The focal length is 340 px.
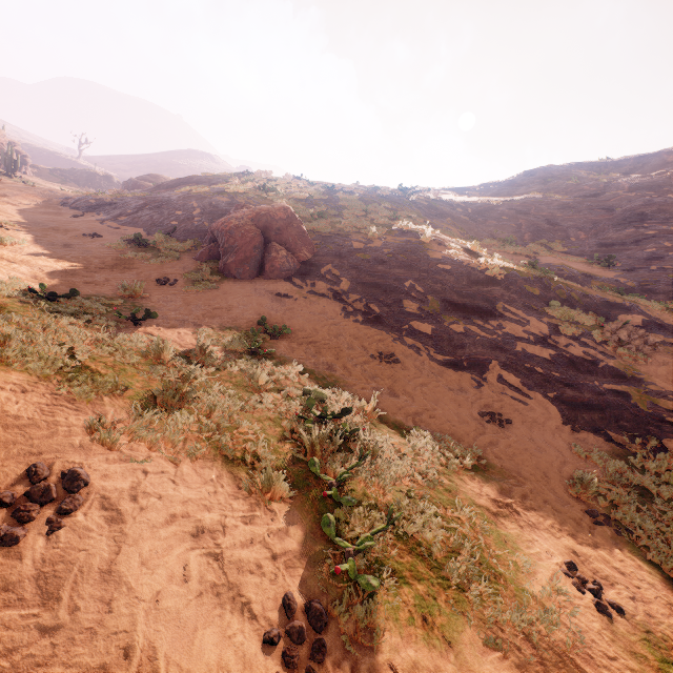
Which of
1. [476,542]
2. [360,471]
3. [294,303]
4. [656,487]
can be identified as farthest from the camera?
[294,303]

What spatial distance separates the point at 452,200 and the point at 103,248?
2224 cm

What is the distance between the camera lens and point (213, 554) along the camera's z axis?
2584 mm

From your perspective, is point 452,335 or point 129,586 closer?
point 129,586

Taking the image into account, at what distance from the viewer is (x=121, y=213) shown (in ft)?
55.9

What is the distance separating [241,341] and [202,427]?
3494mm

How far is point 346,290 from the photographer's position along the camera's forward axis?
11.2m

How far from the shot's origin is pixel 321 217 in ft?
58.2

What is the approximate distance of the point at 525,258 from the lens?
1667 centimetres

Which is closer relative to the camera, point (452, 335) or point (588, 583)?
point (588, 583)

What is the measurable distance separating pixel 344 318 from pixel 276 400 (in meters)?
5.00

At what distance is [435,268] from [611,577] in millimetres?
9912

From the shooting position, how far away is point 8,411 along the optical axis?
10.1 ft

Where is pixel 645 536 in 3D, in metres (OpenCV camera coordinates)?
(4.10, 2.66, 4.46)

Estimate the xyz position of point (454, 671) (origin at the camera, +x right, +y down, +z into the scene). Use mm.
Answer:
(815, 2307, 2318)

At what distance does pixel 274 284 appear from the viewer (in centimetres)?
1128

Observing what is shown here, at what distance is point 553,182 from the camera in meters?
28.0

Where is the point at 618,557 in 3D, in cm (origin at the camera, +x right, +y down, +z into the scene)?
(340, 266, 405)

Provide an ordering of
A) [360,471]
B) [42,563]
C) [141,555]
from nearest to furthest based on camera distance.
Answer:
1. [42,563]
2. [141,555]
3. [360,471]

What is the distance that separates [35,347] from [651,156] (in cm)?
4275

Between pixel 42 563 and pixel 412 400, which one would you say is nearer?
pixel 42 563

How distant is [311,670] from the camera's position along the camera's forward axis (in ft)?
6.84

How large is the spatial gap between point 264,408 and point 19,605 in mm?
3175
